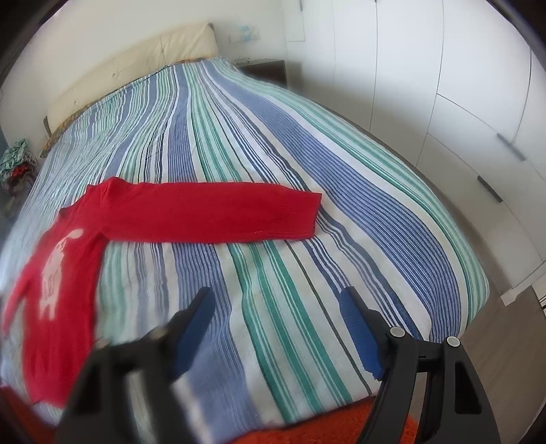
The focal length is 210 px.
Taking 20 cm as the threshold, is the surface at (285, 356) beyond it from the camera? no
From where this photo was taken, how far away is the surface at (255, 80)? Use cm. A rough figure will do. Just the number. 66
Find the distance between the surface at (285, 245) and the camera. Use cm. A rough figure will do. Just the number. 22
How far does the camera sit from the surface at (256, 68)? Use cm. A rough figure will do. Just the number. 124
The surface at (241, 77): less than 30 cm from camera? no
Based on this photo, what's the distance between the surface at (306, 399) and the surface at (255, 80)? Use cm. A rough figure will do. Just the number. 91
